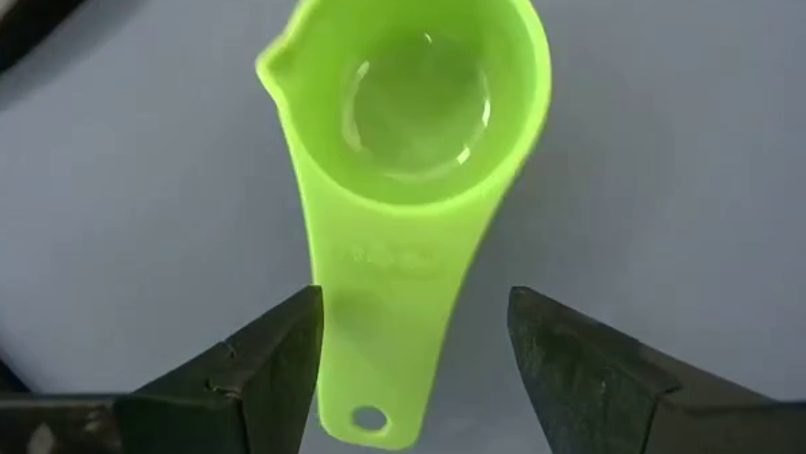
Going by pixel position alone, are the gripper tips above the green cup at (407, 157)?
Nope
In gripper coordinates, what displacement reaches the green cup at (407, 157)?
0.1 centimetres left / 3.1 centimetres up / 3.3 centimetres forward
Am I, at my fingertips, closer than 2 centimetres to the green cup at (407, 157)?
Nope
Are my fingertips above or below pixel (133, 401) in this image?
Above
